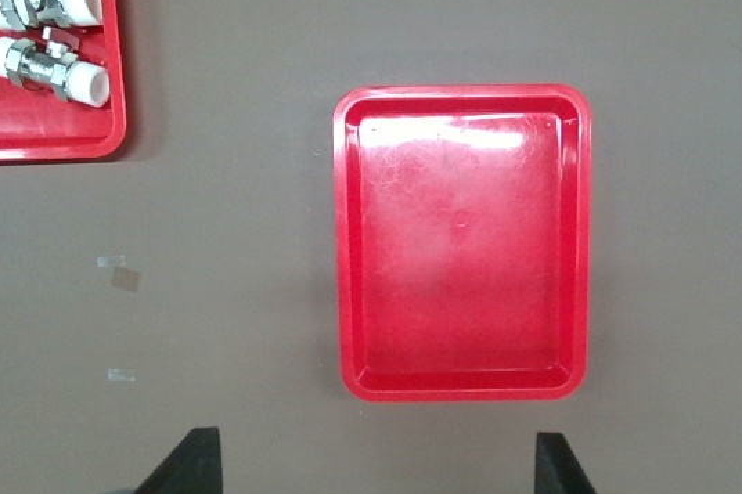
Relative to the gripper, is the plain red tray at [463, 183] on the left? Return a boolean. -> False
wrist view, fingers at the plain red tray at [463, 183], up or down? Answer in a sentence. -> Per the wrist feed, pointing the jaws at the plain red tray at [463, 183] needs a move up.
In gripper-forward terms, how far away is the plain red tray at [463, 183] from the tips? Answer in a sentence. -> Depth-wise, along the approach, the plain red tray at [463, 183] lies in front of the fingers by 42.5 cm.
